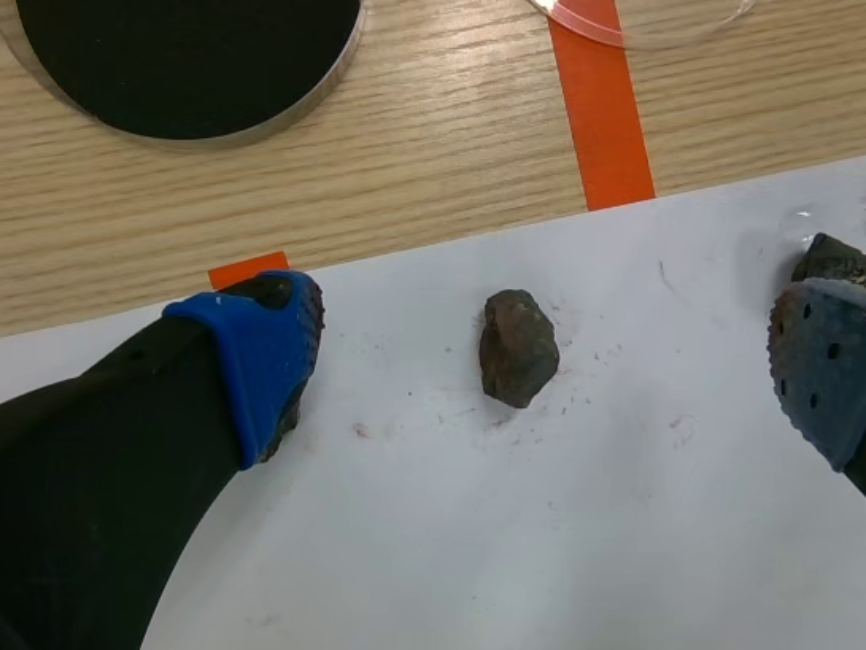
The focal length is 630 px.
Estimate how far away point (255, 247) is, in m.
0.16
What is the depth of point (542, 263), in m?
0.17
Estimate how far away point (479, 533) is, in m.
0.17
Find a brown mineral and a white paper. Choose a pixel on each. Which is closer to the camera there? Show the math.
Brown mineral: pixel (520, 348), depth ~ 14.6 cm
White paper: pixel (598, 536), depth ~ 17.3 cm
Compare the depths: 14.6 < 17.3
Closer: brown mineral
